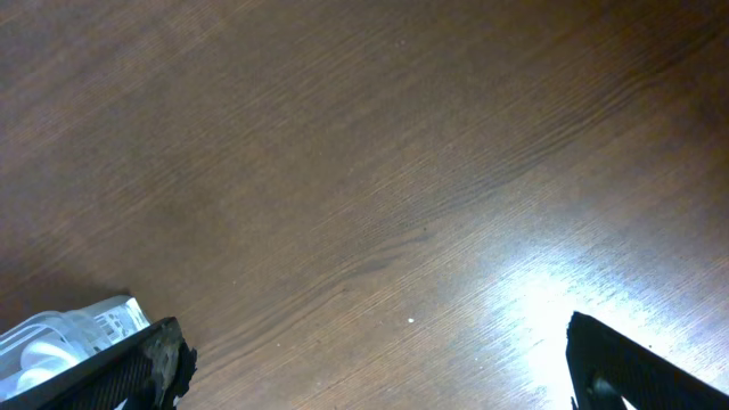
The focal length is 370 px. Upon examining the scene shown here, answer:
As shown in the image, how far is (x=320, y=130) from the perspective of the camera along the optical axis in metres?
0.357

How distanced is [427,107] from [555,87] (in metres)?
0.128

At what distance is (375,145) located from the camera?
0.358 m

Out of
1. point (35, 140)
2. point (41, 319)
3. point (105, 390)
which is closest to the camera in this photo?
point (105, 390)

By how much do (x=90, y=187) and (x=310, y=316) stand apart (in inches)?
9.67

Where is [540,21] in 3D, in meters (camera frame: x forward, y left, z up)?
(0.359, -0.176, 0.179)

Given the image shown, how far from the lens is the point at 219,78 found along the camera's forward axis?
35.3 cm

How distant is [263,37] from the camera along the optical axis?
1.158ft

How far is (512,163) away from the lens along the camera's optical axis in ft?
1.189

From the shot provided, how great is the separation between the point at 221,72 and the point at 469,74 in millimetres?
240

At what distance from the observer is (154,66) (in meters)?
0.351

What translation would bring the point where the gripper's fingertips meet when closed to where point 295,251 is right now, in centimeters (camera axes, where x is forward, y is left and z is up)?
(26.5, 6.3, -1.1)

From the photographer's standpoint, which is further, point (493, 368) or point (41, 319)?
point (493, 368)

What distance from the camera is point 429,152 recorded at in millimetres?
360

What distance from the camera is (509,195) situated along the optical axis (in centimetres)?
36.3

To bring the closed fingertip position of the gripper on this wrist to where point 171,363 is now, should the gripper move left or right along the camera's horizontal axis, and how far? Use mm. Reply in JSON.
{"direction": "left", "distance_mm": 44}

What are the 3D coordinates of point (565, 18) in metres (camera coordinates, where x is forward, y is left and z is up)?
(0.360, -0.201, 0.182)

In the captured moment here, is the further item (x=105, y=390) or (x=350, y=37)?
(x=350, y=37)

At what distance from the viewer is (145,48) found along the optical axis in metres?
0.350

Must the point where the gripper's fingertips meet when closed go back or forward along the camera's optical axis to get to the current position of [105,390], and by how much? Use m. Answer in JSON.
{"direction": "back", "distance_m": 0.029}

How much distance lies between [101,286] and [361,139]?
11.39 inches

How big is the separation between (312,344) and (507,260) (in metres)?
0.209

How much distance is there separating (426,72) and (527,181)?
0.146m

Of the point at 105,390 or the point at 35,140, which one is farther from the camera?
the point at 35,140

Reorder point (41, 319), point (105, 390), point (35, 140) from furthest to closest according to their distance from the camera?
point (35, 140), point (41, 319), point (105, 390)

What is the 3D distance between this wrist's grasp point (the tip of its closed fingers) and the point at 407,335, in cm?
29.0

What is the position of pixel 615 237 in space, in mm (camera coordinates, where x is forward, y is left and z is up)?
(367, -255, -34)
